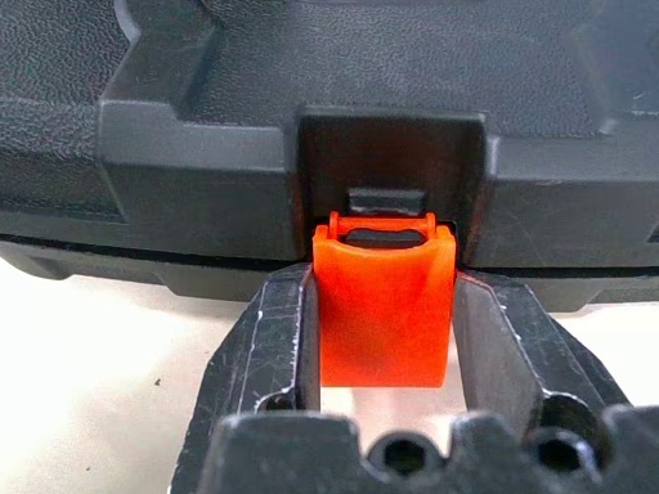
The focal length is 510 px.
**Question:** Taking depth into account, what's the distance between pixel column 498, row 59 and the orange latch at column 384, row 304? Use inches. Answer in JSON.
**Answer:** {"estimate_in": 2.1}

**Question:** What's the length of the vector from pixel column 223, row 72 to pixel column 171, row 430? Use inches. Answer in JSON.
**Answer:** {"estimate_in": 3.2}

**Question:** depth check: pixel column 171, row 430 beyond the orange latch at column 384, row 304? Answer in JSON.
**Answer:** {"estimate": true}

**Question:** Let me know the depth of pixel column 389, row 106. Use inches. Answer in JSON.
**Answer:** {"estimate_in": 3.6}

